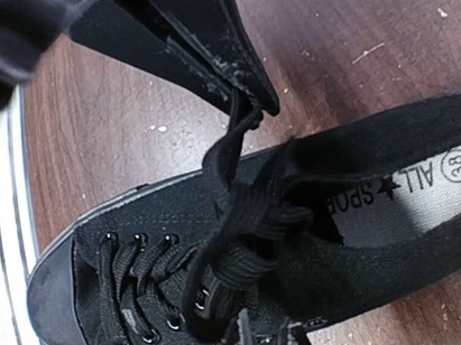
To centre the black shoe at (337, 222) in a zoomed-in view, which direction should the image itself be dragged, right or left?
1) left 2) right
1
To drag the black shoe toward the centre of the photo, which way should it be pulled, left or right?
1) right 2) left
2
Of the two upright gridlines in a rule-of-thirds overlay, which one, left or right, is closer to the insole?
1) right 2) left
1
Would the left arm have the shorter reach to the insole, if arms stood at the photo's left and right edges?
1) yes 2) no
2
